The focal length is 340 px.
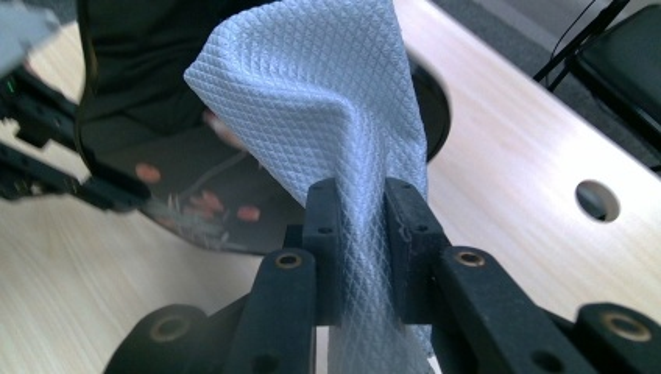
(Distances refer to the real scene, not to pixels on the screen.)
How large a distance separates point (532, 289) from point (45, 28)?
1.324 feet

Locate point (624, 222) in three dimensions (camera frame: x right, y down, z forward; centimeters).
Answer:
(31.7, 3.8, 36.2)

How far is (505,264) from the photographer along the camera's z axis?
1.077 ft

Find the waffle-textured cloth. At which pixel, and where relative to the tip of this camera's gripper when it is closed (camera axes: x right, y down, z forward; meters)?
[328, 94], offset (-0.009, -0.033, -0.015)

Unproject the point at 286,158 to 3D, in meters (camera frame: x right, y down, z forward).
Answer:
(-0.014, -0.009, 0.107)

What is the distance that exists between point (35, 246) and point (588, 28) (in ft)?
3.794

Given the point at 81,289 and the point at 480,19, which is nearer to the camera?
the point at 81,289

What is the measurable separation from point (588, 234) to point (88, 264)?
483 mm

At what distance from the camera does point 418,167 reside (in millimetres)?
108

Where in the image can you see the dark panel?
(156, 156)

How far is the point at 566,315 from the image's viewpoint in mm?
314

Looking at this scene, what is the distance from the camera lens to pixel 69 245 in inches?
11.56

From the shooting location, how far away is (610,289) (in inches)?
12.98

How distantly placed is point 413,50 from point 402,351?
0.420m

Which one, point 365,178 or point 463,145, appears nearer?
point 365,178

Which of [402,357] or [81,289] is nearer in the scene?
[402,357]

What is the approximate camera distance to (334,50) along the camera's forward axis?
0.094 metres

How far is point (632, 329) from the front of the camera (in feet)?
0.177

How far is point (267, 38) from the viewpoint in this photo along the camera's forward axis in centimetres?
9.2
